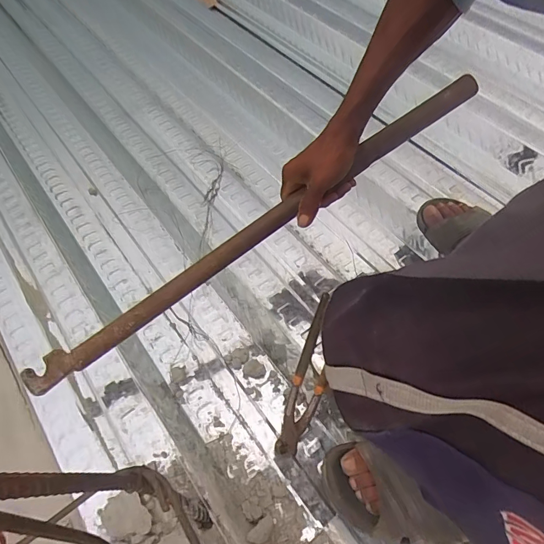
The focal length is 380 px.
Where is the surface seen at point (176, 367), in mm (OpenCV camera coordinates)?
(-145, 145, 582)

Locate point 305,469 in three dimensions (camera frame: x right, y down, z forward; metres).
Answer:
(0.045, 0.265, 0.514)

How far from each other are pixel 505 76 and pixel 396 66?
2.622 feet

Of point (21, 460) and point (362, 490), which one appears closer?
point (362, 490)

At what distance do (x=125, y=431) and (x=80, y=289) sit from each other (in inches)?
9.79

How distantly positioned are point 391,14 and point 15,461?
0.737 m

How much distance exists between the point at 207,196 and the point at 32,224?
32.0 centimetres

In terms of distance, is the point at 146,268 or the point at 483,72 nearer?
the point at 146,268

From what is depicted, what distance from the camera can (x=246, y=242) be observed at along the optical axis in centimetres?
47.9

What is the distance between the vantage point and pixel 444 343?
0.121 meters

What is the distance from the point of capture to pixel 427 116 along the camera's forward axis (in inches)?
20.33

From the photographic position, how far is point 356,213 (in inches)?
29.26

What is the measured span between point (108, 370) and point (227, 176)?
0.410 m

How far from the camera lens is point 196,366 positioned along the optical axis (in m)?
0.585

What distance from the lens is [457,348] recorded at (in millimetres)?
118

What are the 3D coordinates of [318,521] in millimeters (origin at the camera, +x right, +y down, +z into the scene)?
(58, 314, 480)

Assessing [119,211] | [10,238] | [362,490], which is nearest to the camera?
[362,490]

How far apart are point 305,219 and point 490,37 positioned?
91.2cm

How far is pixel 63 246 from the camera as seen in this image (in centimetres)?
69.2

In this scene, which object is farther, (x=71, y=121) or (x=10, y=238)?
(x=71, y=121)

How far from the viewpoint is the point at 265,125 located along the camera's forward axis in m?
0.880

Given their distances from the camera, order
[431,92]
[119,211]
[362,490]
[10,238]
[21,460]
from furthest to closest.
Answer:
[431,92] → [119,211] → [10,238] → [21,460] → [362,490]

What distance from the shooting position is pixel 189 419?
0.550 m
